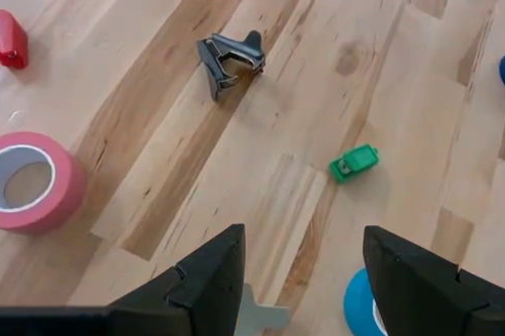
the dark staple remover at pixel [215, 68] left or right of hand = Left.
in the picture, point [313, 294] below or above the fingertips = Below.
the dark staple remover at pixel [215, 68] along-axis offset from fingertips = 162 millimeters.
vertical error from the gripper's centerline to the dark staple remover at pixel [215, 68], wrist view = Up 55 millimeters.
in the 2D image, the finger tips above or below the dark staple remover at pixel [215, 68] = Below.
